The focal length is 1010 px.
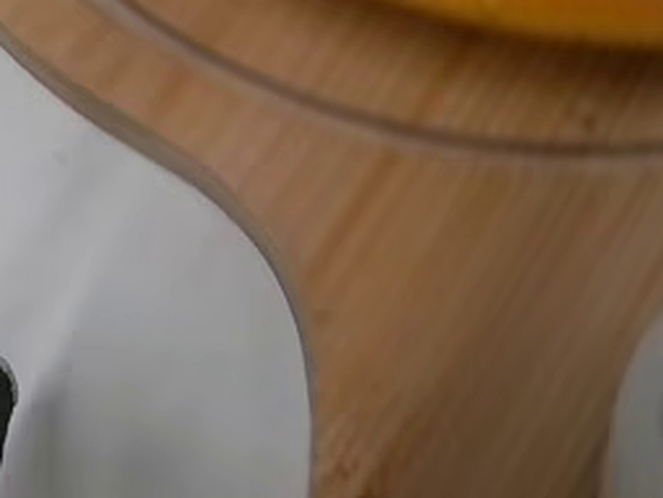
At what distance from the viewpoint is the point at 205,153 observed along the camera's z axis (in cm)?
11.7

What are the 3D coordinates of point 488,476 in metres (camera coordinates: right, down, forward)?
(0.017, 0.024, 0.106)

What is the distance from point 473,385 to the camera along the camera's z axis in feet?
0.36

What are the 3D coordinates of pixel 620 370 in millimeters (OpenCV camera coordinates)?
(32, 13, 111)

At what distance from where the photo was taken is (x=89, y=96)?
0.12m

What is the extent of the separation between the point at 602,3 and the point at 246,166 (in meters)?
0.04

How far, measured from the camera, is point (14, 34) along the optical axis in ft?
0.41

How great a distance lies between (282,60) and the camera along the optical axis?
12.0 cm

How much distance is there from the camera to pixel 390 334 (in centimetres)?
11.0

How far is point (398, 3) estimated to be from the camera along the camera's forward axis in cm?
11.0

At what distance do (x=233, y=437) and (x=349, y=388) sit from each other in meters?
0.01

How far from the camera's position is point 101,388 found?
111 millimetres

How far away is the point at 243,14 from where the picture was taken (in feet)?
0.40

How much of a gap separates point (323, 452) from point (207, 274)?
0.03 meters

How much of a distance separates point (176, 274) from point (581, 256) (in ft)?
0.15

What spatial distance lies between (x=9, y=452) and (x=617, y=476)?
0.217ft

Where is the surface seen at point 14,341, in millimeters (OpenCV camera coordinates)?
(-36, 11, 113)

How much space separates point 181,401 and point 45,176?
3.3cm
